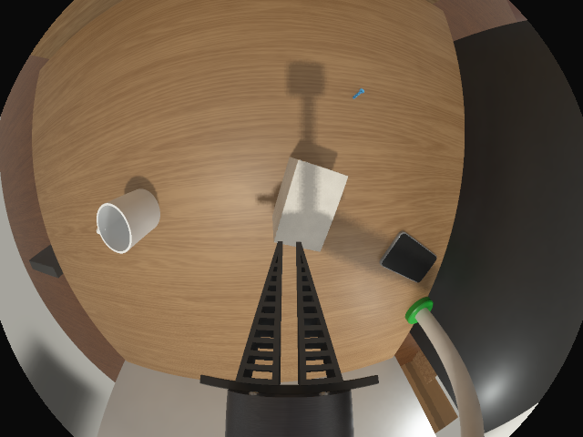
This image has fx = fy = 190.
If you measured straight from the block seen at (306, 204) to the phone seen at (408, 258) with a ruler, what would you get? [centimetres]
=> 27.7
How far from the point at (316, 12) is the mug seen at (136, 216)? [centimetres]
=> 39.4
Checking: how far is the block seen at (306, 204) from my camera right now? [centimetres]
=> 18.8
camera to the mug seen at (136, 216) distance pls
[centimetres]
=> 19.2
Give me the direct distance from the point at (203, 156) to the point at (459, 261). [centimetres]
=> 70.2
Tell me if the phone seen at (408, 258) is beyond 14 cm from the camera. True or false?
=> true
